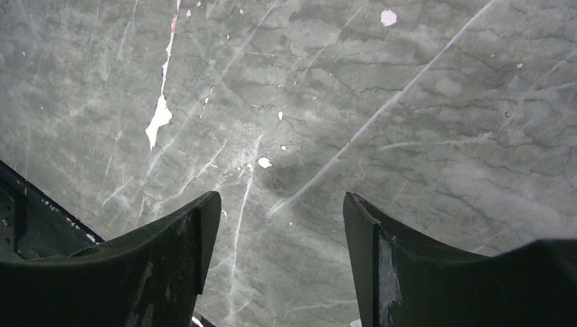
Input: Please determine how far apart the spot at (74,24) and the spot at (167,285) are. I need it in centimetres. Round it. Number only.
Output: 22
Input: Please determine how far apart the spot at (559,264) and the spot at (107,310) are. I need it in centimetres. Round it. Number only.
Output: 8
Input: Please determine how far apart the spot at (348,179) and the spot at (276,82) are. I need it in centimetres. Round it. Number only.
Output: 6
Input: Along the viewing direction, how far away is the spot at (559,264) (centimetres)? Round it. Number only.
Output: 3
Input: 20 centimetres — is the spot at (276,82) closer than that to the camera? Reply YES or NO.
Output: YES
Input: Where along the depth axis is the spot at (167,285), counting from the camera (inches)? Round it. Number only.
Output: 4
